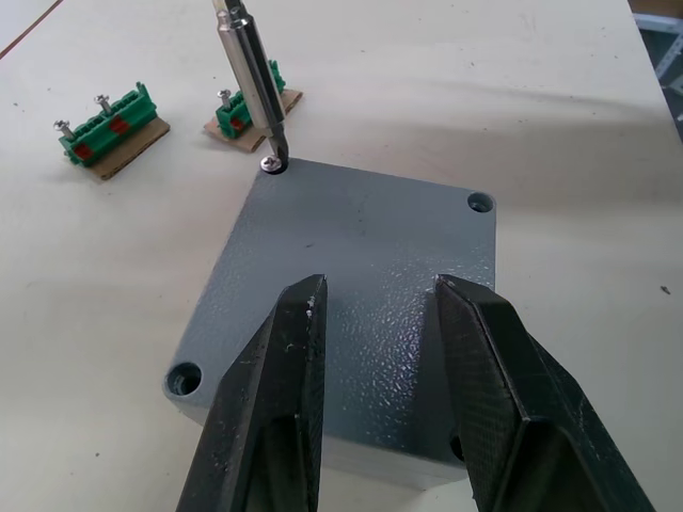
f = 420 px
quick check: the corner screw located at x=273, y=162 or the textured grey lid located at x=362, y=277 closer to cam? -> Looks like the textured grey lid.
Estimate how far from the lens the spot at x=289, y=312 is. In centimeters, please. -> I'd estimate 7.7 centimeters.
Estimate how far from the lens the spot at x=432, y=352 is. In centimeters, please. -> About 9.5 centimeters from the camera.
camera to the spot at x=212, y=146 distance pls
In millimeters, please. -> About 214 millimeters.
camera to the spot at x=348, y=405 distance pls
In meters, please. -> That's 0.090 meters.
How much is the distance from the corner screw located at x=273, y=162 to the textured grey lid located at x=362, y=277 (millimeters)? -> Straight line: 48 millimeters.
